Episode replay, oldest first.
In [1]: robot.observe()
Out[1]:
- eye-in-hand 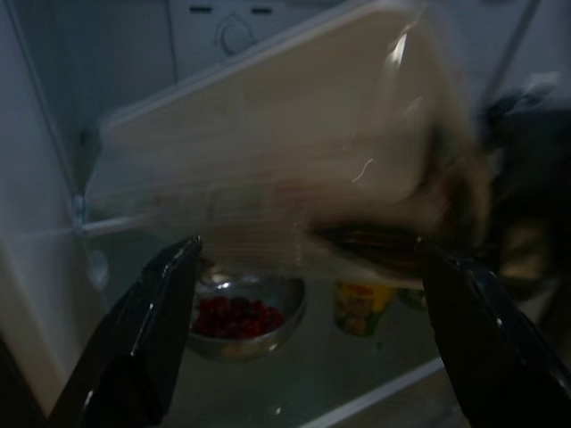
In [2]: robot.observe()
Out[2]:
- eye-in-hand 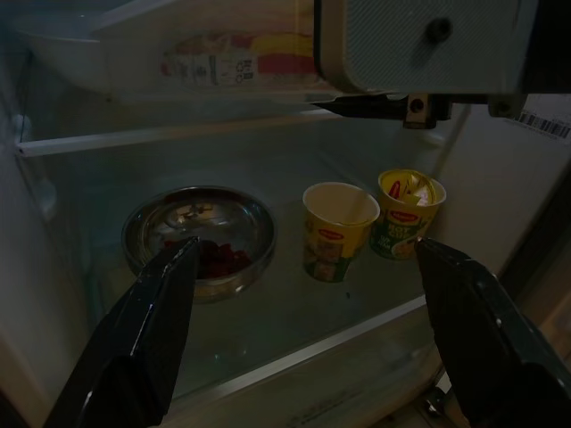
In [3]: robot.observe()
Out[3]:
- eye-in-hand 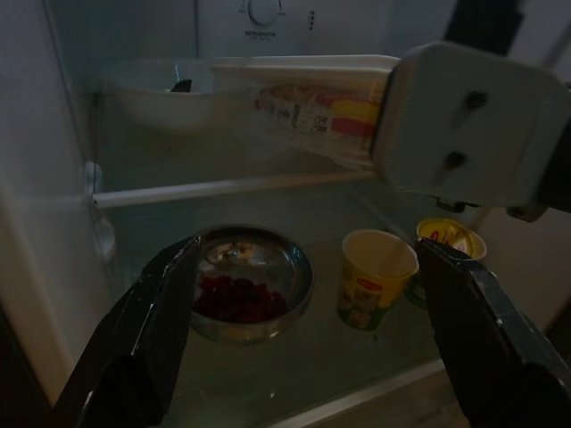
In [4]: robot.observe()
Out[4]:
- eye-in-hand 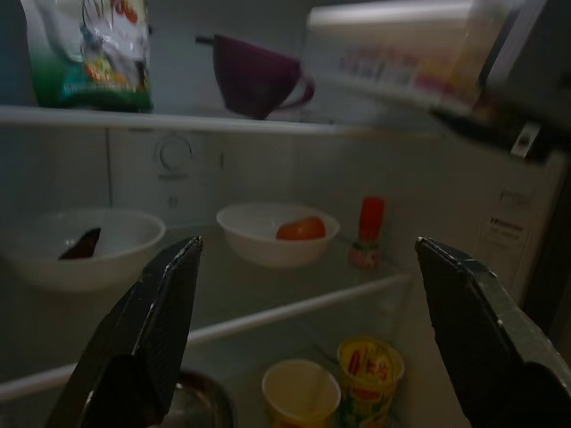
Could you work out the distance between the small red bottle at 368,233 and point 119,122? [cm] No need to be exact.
31
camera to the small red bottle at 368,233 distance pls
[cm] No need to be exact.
45
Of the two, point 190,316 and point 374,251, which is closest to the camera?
point 190,316
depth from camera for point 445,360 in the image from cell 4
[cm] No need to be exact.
9
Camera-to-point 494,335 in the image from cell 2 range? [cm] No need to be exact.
7
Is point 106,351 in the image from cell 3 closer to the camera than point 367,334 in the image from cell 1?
yes
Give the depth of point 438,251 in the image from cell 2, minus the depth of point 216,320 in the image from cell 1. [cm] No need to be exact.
-31
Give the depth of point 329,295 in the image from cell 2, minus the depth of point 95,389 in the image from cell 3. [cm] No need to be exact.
36
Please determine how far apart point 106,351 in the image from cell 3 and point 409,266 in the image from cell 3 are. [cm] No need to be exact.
38
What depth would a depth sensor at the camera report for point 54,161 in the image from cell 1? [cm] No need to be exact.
24
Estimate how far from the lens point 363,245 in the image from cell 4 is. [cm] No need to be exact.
45
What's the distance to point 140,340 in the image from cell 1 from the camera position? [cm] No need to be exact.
7
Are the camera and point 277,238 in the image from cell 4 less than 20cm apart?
no
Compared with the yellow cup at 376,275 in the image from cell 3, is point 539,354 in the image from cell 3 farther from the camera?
no
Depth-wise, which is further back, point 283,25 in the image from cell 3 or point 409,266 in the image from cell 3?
point 283,25 in the image from cell 3
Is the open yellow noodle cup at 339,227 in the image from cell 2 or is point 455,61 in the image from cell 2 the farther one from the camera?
open yellow noodle cup at 339,227 in the image from cell 2
